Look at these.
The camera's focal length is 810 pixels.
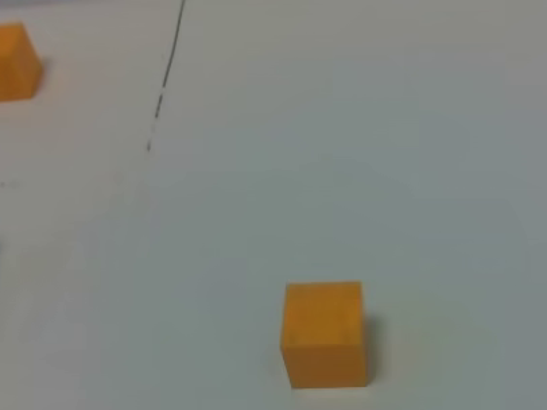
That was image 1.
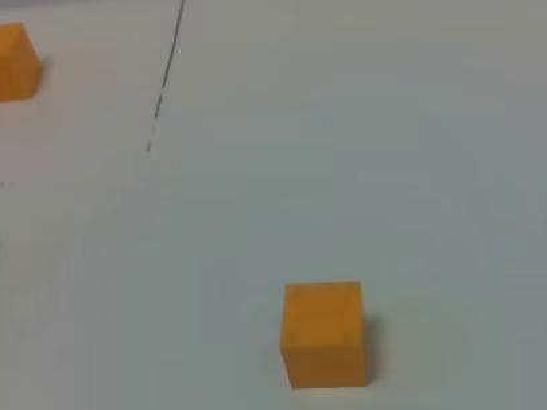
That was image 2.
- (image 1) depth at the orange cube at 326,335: 0.404 metres
